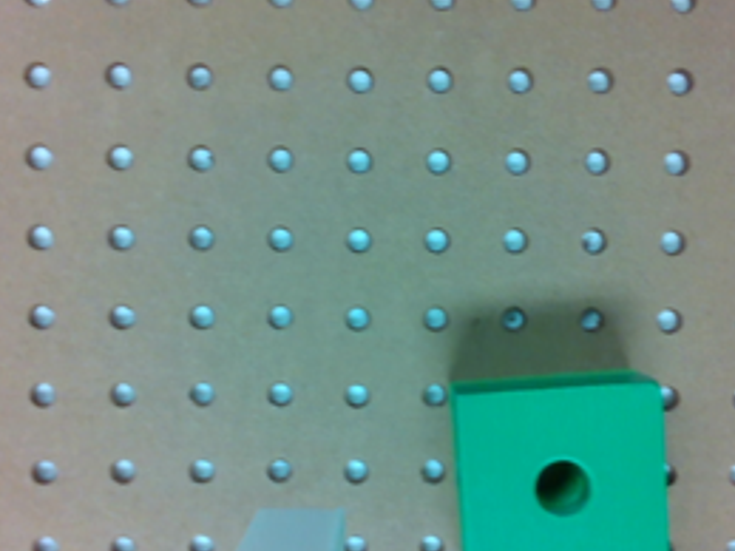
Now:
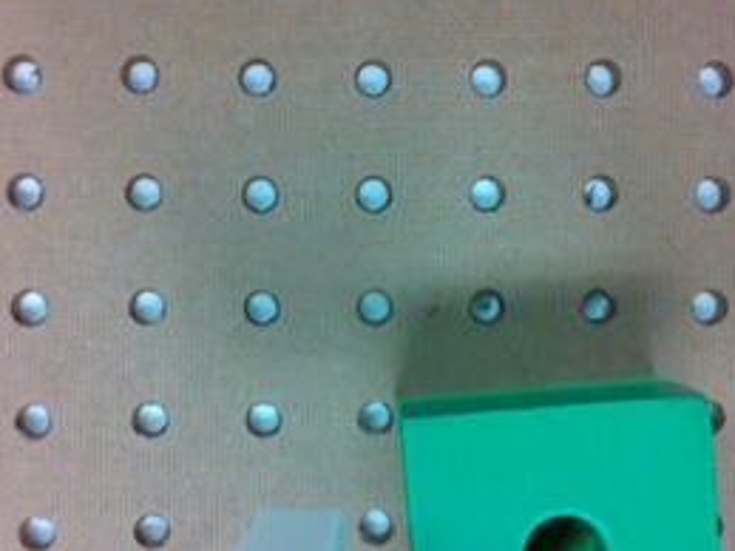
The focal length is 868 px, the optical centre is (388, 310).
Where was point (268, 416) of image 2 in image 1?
[360, 393]
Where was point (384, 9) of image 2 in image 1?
[446, 114]
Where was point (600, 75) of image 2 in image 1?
[596, 159]
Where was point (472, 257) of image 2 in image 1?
[504, 284]
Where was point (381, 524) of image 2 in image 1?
[436, 469]
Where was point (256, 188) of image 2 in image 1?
[355, 235]
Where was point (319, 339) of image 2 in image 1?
[396, 340]
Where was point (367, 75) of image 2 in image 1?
[434, 157]
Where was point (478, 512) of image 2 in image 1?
[506, 458]
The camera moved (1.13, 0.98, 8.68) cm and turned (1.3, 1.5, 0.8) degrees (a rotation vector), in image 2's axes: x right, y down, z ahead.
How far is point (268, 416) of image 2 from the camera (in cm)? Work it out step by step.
In image 1: (360, 393)
Lens distortion: small
With the camera's turn undone = (360, 393) rotated by (-1.3, -1.5, -0.8) degrees = (338, 414)
Disparity in x = 338 - 268 = 70 px
Pixels from centre = 338 - 388 = -50 px
Depth = (focal length · move right - pixels from centre · move ahead) / disparity = (868 · 1.13 - (-50) · 8.68) / 70 = (980.84 - (-434)) / 70 = 1414.84 / 70 = 20.2 cm
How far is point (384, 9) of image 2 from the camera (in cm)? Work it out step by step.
In image 1: (446, 114)
Lens distortion: small
With the camera's turn undone = (446, 114) rotated by (-1.3, -1.5, -0.8) degrees = (420, 134)
Disparity in y = 134 - 9 = 125 px
Pixels from centre = 134 - 310 = -176 px
Depth = (focal length · move down - pixels from centre · move ahead) / disparity = (868 · 0.98 - (-176) · 8.68) / 125 = (850.64 - (-1527.68)) / 125 = 2378.32 / 125 = 19.0 cm
